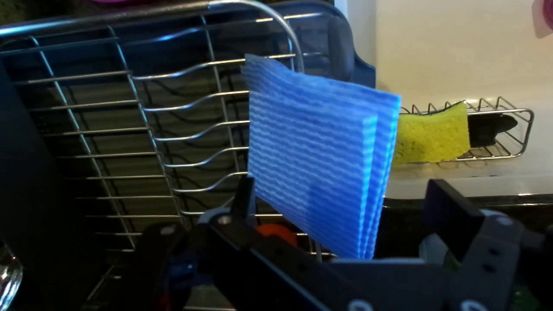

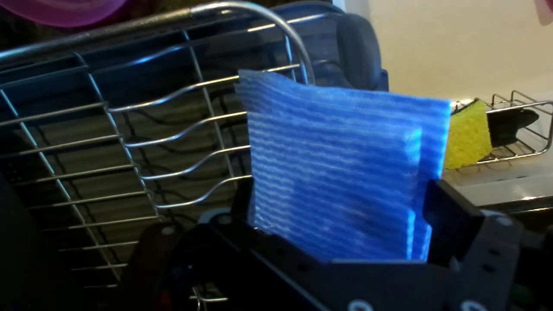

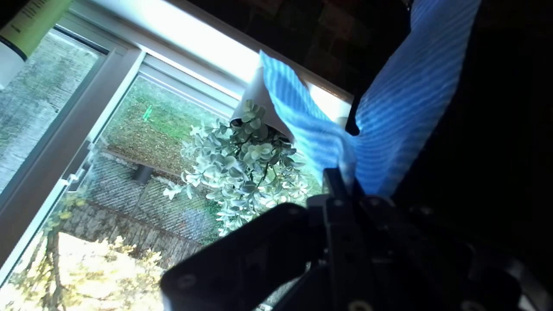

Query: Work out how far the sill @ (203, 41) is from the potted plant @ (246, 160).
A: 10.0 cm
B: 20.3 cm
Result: B
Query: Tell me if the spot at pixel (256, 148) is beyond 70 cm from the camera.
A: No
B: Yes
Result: A
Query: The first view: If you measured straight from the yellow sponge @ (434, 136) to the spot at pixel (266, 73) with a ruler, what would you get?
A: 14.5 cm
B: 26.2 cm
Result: B
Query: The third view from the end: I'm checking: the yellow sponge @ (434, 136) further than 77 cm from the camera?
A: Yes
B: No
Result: B
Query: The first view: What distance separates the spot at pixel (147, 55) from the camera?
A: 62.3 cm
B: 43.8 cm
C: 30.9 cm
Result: C
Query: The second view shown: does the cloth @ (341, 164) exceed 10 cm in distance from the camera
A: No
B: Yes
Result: B
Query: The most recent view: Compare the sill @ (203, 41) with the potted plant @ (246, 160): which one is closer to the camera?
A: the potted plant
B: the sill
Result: A
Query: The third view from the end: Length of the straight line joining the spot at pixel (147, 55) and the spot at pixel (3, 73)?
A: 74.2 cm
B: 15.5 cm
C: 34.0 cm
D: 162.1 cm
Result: B
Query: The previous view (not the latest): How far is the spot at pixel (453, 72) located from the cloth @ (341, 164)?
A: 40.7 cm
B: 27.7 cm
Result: A
